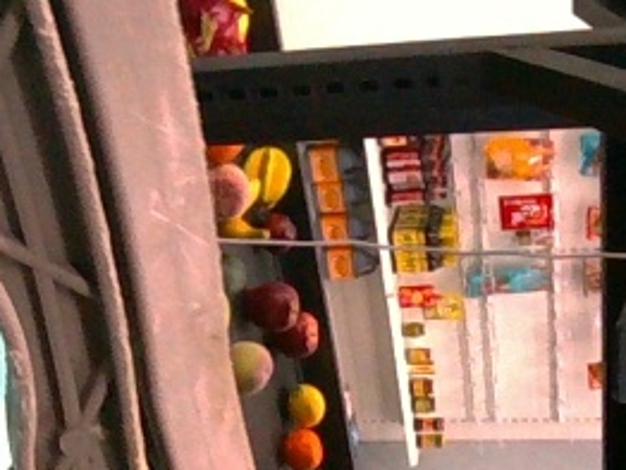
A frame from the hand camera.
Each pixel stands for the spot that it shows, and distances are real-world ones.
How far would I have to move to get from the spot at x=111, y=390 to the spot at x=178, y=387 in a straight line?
0.8 cm

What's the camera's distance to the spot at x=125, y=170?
10.7 cm

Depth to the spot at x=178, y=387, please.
11.5 cm

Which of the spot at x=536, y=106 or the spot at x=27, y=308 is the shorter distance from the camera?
The spot at x=27, y=308

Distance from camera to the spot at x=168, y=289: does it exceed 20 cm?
No

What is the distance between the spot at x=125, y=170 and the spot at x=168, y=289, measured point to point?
1.5 cm

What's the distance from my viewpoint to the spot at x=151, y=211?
11.0 cm

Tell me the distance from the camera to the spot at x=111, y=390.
11.1 cm

